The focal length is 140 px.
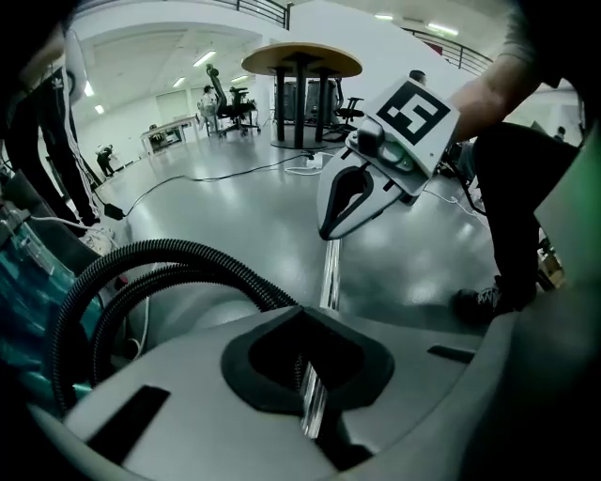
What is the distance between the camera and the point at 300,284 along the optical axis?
1.018 ft

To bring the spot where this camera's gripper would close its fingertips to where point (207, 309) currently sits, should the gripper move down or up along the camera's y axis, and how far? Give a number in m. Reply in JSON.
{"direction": "down", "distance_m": 0.102}

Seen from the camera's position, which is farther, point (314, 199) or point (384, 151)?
point (314, 199)

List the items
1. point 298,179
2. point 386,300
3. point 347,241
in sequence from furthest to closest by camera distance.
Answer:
point 298,179 → point 347,241 → point 386,300

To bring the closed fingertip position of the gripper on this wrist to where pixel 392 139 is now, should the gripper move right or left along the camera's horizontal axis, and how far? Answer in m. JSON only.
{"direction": "right", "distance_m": 0.081}

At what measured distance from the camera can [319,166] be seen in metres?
0.785

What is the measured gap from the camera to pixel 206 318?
0.241 meters

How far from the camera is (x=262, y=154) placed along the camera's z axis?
969 millimetres

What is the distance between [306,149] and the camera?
3.602 ft

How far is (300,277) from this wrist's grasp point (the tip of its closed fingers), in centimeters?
21.5

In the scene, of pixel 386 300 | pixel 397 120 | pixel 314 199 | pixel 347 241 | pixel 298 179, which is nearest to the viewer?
pixel 397 120

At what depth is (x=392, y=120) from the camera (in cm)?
9.7

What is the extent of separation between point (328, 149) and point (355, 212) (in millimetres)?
1245

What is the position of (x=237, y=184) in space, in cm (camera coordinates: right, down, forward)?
(-30.1, -25.5, 62.3)

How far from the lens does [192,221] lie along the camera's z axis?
44.2cm

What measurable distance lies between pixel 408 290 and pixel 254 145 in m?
1.587

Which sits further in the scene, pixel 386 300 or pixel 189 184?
pixel 189 184

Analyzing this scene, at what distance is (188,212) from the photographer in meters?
0.475

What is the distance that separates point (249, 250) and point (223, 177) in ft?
1.832

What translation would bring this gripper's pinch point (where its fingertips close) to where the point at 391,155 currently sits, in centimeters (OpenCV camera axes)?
(8.2, -13.5, 0.5)

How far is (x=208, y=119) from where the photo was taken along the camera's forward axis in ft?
7.303

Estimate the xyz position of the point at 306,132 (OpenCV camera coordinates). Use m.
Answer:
(0.099, -1.612, 1.887)

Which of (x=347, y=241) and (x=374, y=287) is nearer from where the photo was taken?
(x=374, y=287)

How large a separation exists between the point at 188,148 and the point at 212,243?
83.22 inches

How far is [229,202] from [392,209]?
2.203 ft

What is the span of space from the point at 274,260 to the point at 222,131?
2.465 meters

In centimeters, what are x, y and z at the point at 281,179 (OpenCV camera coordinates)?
(-9.1, -28.1, 65.5)
